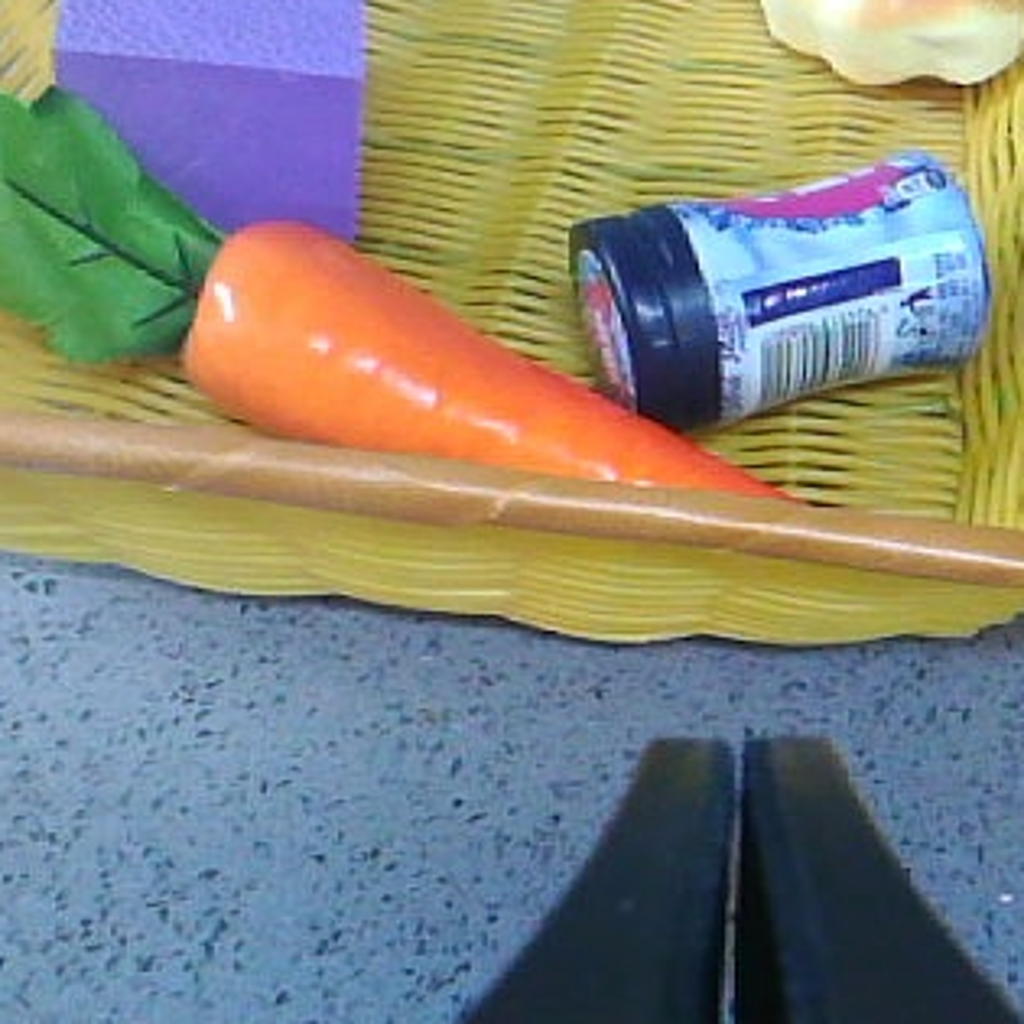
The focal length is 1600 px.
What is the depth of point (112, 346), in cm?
32.5
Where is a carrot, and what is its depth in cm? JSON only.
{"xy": [313, 342], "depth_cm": 31.0}
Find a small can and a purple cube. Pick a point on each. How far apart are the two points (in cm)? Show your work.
Small can: at (762, 300), depth ≈ 32.1 cm
Purple cube: at (212, 34), depth ≈ 33.1 cm
Difference in the image plane ≈ 12.6 cm
Depth difference = 33.1 − 32.1 = 1.0 cm
Distance = √(difference in the image plane² + depth difference²) = √(12.6² + 1.0²) = 12.6 cm
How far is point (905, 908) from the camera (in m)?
0.09
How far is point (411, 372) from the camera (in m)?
0.31
